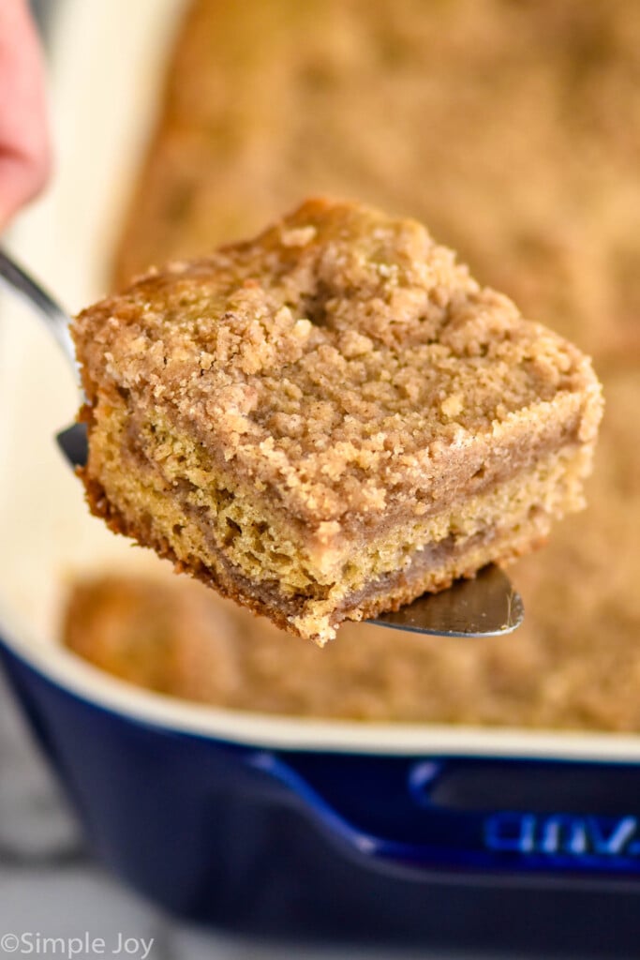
Before I do anything, I need to know how wide the slice of coffee cake seen at 331,418 is. Use centimeters. Tell me briefly.
It's about 7.4 centimetres across.
Depth to the slice of coffee cake seen at 331,418, please. Use centimeters. Tell me briefly.
About 30.0 centimetres.
